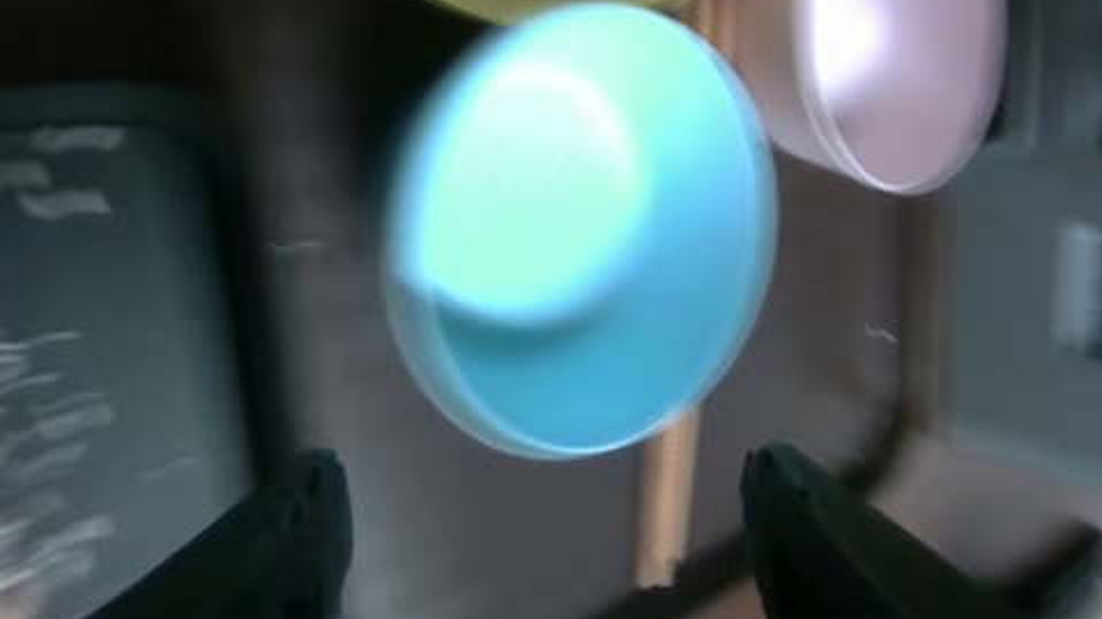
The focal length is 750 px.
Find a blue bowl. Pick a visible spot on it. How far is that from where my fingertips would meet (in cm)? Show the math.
Where the fingertips would meet: at (531, 484), depth ≈ 9.5 cm
Blue bowl: at (583, 226), depth ≈ 24.8 cm
Ahead = object depth - fingertip depth = 24.8 - 9.5 = 15.3 cm
Right of the fingertips ≈ 1.5 cm
Down from the fingertips ≈ -3.2 cm
Total distance = sqrt(ahead^2 + right^2 + down^2) = sqrt(15.3^2 + 1.5^2 + (-3.2)^2) = 15.7 cm
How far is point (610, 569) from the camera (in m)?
0.28
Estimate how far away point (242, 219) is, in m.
0.19
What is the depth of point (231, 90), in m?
0.19
